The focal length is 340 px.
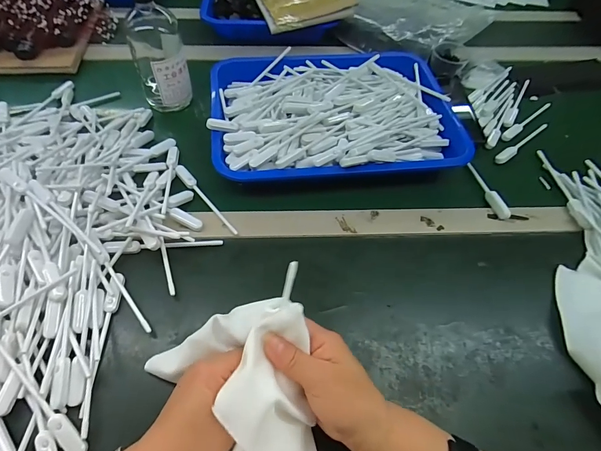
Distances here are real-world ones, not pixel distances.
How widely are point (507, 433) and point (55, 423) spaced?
42.2cm

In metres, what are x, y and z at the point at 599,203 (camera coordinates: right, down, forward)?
(0.395, -0.029, 0.490)

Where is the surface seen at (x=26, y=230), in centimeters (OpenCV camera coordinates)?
(-30.7, 0.5, 35.3)

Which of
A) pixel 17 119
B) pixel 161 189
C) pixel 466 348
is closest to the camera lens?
pixel 466 348

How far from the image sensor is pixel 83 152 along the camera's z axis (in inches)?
17.37

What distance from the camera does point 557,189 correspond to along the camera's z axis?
521 mm

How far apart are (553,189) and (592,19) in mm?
561

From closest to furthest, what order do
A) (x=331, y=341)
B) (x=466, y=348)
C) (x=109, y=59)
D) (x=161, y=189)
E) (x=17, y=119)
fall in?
(x=331, y=341), (x=466, y=348), (x=161, y=189), (x=17, y=119), (x=109, y=59)

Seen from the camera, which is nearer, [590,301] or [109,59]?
[590,301]

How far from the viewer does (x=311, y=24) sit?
2.065 ft

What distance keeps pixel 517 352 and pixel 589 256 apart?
17.9 centimetres

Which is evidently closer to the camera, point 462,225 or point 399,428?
point 399,428

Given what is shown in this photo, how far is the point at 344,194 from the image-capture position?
574 millimetres

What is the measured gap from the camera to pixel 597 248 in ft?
1.53

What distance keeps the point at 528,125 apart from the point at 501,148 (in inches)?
3.45

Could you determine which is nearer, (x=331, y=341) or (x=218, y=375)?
(x=218, y=375)

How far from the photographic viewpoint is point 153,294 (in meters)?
0.38

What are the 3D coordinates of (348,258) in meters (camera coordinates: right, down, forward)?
(0.058, 0.041, 0.431)

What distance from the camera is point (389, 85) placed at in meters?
0.58

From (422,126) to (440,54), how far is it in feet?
0.69

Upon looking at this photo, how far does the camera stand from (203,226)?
1.396ft

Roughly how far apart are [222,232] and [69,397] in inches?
9.04

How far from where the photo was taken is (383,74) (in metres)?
0.59
